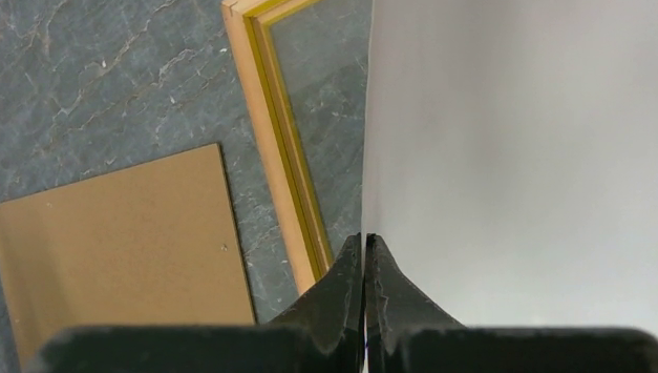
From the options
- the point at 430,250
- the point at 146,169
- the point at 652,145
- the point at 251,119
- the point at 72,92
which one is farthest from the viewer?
the point at 72,92

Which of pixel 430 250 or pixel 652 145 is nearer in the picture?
pixel 652 145

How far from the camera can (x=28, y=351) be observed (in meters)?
0.47

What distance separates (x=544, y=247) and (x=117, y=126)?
0.33 meters

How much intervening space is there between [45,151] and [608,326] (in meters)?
0.46

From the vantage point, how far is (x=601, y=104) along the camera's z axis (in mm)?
211

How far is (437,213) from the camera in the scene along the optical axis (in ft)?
0.81

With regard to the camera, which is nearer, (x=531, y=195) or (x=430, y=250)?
(x=531, y=195)

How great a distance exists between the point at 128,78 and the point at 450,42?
0.26 meters

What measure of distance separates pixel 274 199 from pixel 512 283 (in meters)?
0.15

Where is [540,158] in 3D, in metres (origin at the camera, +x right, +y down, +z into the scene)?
(0.109, -0.015, 0.224)

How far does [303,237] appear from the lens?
11.31 inches

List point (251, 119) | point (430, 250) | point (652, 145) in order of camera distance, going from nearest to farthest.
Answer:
point (652, 145) < point (430, 250) < point (251, 119)

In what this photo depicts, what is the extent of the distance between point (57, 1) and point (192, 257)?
0.25 meters

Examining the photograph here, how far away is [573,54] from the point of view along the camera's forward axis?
214mm

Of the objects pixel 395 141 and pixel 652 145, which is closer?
pixel 652 145

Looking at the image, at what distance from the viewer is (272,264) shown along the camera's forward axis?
32.2 cm

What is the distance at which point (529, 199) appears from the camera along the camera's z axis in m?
0.23

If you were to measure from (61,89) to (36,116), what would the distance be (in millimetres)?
44

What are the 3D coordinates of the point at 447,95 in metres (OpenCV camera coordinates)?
(0.064, -0.049, 0.240)

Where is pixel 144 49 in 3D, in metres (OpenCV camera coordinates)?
(-0.140, -0.104, 0.361)

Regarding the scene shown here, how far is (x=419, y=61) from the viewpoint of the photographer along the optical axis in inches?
9.61

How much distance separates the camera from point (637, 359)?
0.03m
